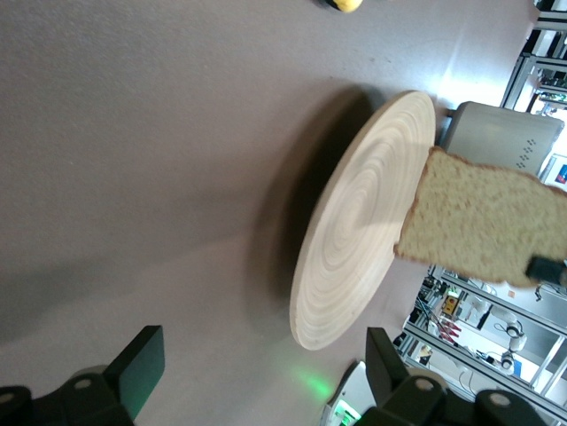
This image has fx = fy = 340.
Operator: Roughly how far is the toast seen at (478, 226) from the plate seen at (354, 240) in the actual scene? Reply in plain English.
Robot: The distance is about 167mm.
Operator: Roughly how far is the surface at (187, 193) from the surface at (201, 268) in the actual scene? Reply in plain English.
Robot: The distance is about 62mm.
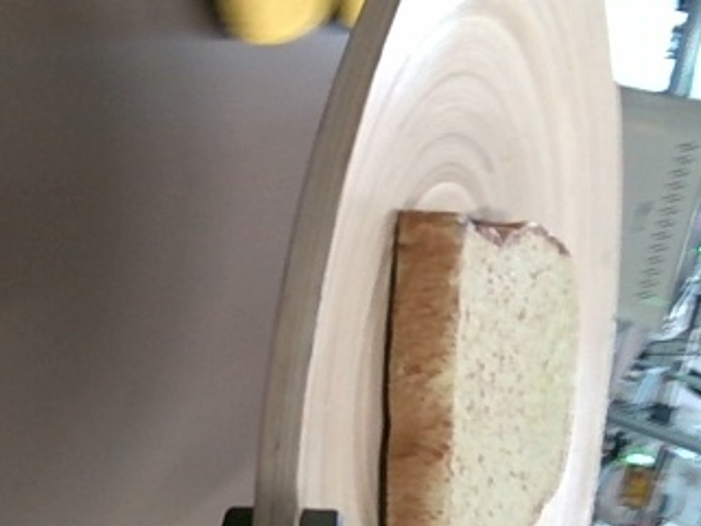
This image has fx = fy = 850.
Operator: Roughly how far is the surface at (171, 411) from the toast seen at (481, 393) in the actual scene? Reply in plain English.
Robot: The distance is about 211mm.
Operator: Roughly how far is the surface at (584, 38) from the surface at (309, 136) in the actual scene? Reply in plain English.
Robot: The distance is about 197mm.
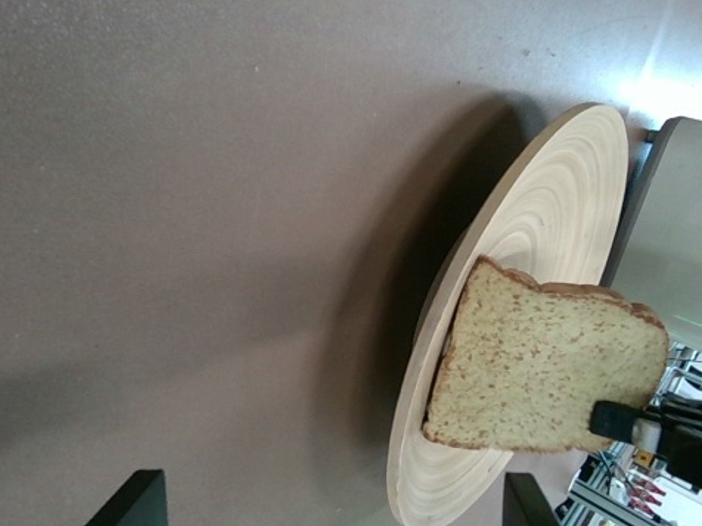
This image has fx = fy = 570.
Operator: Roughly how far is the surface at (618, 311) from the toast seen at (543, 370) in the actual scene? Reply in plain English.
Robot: The distance is about 53mm.
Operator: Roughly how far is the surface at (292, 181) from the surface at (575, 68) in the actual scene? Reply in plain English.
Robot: The distance is about 277mm.
